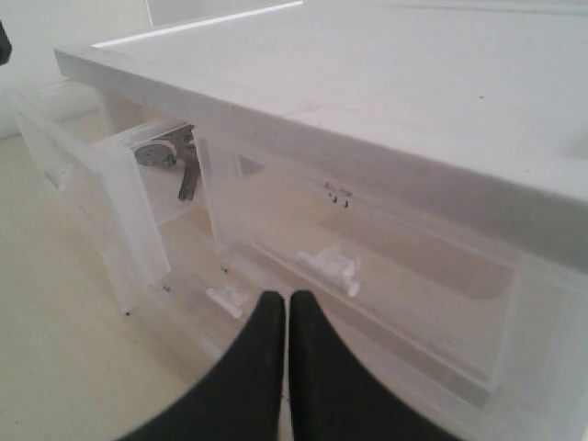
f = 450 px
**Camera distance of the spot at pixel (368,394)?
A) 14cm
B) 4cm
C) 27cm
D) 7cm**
D

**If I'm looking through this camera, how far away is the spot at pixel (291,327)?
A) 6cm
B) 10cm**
B

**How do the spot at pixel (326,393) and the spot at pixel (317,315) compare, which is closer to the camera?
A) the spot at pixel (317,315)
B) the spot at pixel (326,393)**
B

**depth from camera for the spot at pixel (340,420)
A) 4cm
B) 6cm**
B

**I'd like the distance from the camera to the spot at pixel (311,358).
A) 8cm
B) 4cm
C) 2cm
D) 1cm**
A

